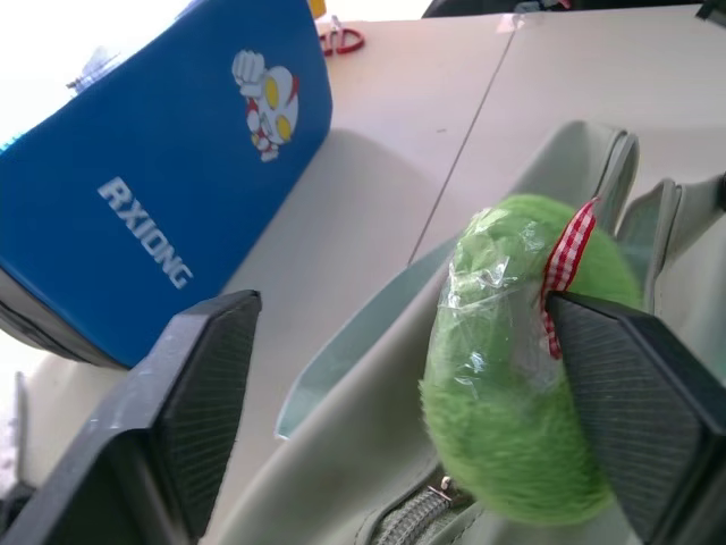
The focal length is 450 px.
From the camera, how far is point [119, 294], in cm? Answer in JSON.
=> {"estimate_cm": 28.2}
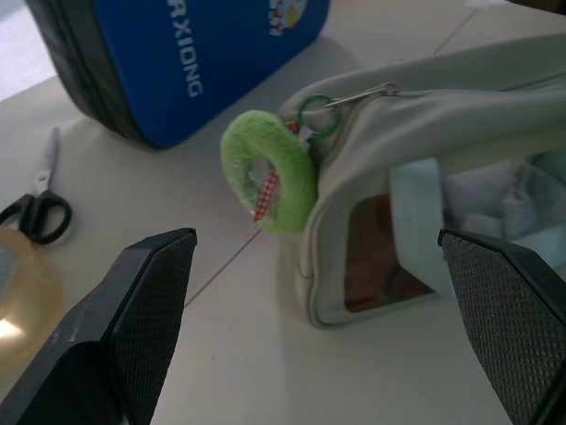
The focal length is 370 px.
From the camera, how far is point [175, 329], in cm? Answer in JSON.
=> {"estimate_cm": 8.3}
